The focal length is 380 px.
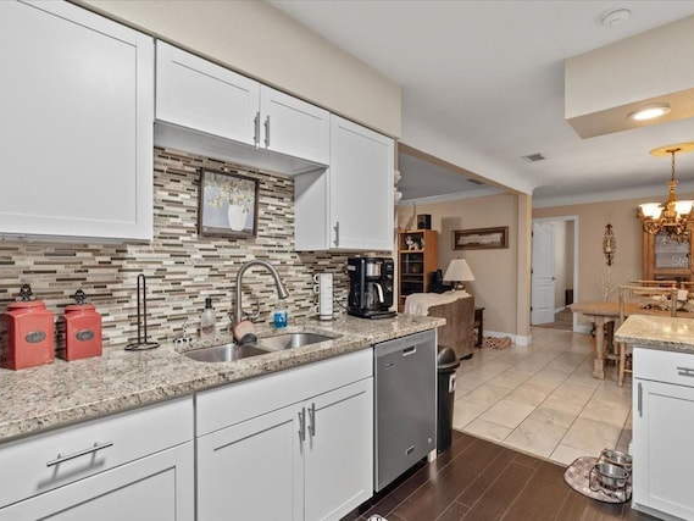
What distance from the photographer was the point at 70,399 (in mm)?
995

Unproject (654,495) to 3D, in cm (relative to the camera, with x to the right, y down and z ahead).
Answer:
(148, 114, 187)

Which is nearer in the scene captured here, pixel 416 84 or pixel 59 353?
pixel 59 353

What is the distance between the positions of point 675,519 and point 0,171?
307 centimetres

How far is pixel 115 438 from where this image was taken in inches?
40.8

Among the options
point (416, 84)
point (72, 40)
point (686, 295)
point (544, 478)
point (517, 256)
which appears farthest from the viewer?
point (517, 256)

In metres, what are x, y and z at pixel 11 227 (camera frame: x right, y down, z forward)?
(-1.03, -0.10, 1.15)

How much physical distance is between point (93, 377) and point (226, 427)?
452 millimetres

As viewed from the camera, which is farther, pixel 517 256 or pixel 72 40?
pixel 517 256

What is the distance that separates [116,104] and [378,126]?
63.6 inches

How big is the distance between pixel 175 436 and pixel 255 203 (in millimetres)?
1295

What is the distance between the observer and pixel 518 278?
19.6ft

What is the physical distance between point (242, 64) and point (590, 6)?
5.67 ft

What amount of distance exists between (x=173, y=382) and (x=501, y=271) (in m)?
5.98

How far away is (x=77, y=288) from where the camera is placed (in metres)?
1.49

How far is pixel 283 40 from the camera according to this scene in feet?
6.42

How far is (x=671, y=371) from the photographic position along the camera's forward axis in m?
1.82

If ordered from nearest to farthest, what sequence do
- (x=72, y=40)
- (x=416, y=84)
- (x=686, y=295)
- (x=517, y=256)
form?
(x=72, y=40) < (x=416, y=84) < (x=686, y=295) < (x=517, y=256)

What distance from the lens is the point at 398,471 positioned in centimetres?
208

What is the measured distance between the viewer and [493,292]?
21.0 feet

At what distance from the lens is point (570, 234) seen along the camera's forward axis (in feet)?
30.1

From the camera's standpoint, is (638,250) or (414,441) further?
(638,250)

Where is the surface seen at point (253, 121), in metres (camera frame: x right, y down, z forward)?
(-0.44, -0.66, 1.79)
